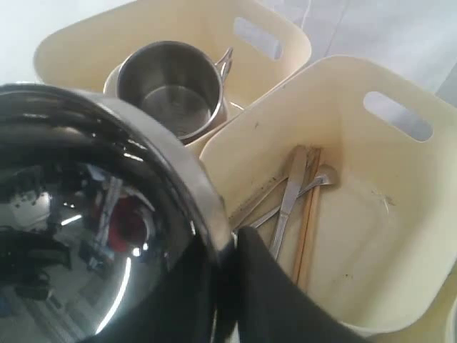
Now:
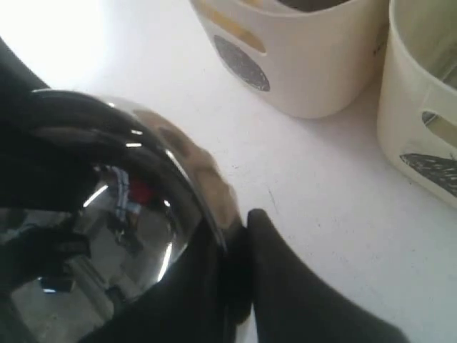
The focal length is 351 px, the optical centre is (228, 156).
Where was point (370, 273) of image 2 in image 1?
out of view
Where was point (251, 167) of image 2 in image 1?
hidden
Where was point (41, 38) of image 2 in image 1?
out of view
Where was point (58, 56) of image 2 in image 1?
out of view
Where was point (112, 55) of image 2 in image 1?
out of view
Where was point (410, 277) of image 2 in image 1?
out of view
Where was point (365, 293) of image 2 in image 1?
out of view
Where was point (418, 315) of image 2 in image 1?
out of view
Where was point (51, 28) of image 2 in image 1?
out of view
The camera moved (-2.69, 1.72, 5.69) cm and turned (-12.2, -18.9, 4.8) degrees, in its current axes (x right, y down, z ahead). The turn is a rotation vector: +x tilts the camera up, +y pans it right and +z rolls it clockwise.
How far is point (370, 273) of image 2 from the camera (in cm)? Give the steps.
Same point in image 1: out of view, so can't triangulate
Estimated depth ≈ 28.0 cm
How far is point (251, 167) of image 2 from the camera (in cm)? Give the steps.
Same point in image 1: hidden, so can't triangulate
Estimated depth ≈ 34.2 cm
